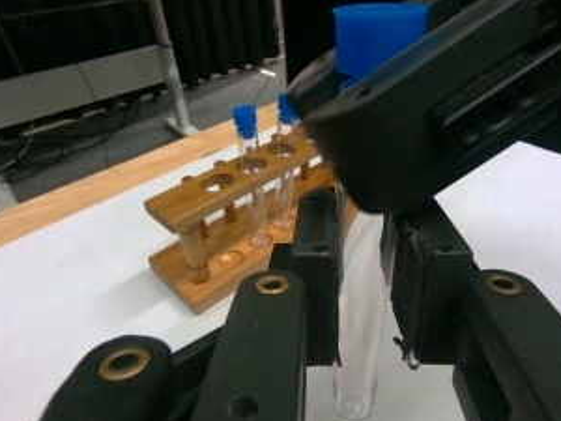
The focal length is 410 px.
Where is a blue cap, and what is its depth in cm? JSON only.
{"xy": [378, 27], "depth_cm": 6.4}
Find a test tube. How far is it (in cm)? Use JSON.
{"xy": [244, 113], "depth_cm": 27.6}
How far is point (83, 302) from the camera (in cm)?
30.6
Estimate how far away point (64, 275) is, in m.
0.327
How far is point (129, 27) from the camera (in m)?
1.931
